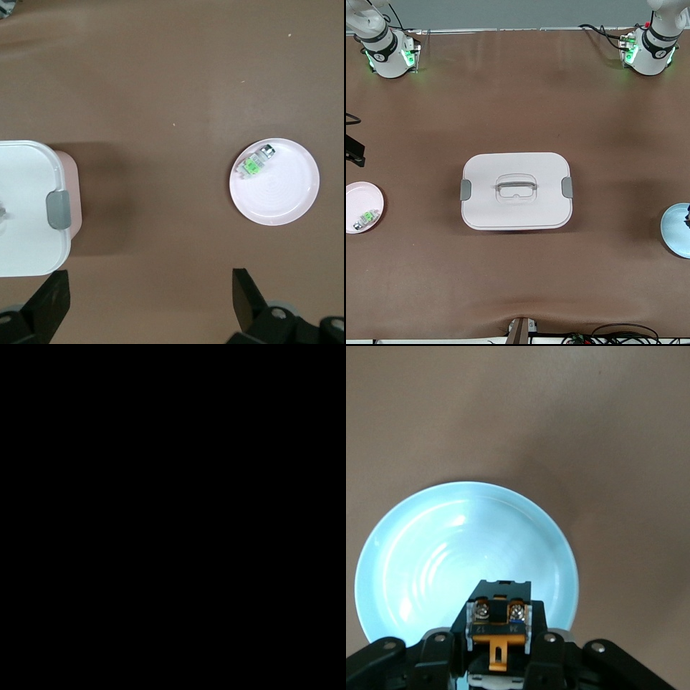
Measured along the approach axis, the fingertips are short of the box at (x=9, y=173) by 30.8 cm.
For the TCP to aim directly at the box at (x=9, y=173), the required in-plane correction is 25.6 cm left and 2.5 cm up.
